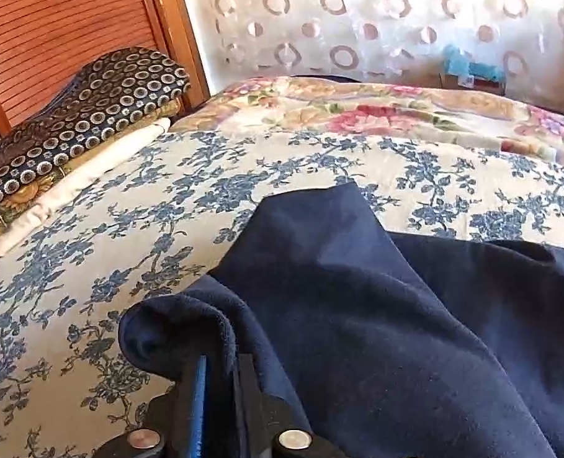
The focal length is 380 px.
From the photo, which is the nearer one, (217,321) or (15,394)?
(217,321)

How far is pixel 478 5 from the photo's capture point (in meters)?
1.394

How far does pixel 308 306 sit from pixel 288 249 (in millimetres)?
30

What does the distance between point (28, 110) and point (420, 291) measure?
0.992 meters

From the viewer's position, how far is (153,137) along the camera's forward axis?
435mm

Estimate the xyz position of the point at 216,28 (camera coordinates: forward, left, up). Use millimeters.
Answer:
(2010, 333, 1167)

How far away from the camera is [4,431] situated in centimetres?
15.4

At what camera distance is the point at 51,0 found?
775 mm

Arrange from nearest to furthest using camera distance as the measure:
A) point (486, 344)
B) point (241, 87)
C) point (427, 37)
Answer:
1. point (486, 344)
2. point (241, 87)
3. point (427, 37)

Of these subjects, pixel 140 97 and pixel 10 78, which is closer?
pixel 140 97

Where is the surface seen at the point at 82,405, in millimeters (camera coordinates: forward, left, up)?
(167, 102, -91)

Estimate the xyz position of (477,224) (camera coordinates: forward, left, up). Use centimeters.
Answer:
(23.5, -13.1, 0.6)

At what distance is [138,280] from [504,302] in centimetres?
21.7

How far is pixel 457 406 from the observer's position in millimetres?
113

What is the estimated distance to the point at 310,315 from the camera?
157 millimetres

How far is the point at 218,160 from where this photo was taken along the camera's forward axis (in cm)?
35.9

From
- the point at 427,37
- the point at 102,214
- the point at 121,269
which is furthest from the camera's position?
the point at 427,37

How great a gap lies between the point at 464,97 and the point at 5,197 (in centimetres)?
123.9

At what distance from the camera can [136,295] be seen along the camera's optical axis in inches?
8.98

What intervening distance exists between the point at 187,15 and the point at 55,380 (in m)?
2.261

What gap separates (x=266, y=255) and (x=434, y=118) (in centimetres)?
99.5

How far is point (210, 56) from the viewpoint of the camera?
2.149 meters

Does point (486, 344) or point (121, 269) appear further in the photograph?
point (121, 269)
